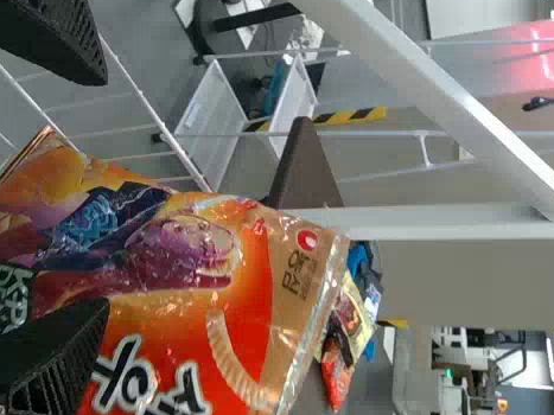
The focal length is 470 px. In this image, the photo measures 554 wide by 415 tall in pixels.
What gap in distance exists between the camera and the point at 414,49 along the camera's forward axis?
189 millimetres

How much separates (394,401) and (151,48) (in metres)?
5.032

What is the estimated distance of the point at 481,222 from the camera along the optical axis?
0.876 feet

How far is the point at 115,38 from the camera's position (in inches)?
66.14

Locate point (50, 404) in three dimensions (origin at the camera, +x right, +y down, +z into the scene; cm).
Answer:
(-6.2, 5.5, 13.2)

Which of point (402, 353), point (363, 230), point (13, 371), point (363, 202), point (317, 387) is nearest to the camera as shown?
point (13, 371)

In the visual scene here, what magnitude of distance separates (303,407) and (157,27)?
1.531m

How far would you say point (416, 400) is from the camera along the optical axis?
5.672 m

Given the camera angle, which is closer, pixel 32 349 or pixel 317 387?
pixel 32 349

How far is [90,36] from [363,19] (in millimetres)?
99

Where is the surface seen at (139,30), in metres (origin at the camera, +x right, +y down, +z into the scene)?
(-0.532, -0.689, 1.791)

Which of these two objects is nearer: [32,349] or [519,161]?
[32,349]

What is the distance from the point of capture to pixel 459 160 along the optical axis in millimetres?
1661

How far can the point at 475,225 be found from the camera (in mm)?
266

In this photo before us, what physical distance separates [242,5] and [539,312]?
6.995 feet

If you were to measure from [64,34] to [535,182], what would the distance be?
0.678ft

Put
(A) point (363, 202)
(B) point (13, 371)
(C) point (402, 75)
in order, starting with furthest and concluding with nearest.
(A) point (363, 202), (C) point (402, 75), (B) point (13, 371)

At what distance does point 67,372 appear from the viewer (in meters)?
0.138

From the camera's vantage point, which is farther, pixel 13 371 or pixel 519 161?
pixel 519 161

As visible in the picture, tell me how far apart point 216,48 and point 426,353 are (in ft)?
17.025

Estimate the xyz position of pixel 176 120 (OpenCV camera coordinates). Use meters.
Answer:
(-0.425, -0.371, 1.977)

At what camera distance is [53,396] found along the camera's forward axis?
132 mm

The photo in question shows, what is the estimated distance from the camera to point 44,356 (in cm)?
13.1
